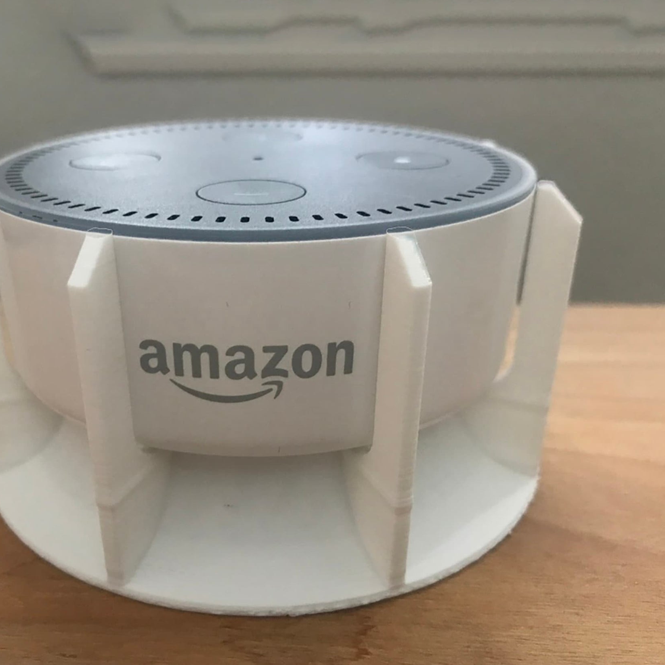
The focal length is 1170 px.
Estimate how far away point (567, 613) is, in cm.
17.0
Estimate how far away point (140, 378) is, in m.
0.163
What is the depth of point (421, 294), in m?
0.150
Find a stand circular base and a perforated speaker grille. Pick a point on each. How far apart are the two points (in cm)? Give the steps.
Stand circular base: pixel (264, 527), depth ≈ 17.9 cm
Perforated speaker grille: pixel (259, 179), depth ≈ 18.0 cm
Difference in the image plane ≈ 5.3 cm
Depth difference = 18.0 - 17.9 = 0.1 cm
Distance = √(difference in the image plane² + depth difference²) = √(5.3² + 0.1²) = 5.3 cm
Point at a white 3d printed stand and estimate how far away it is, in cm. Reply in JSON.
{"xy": [263, 499], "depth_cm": 18.2}
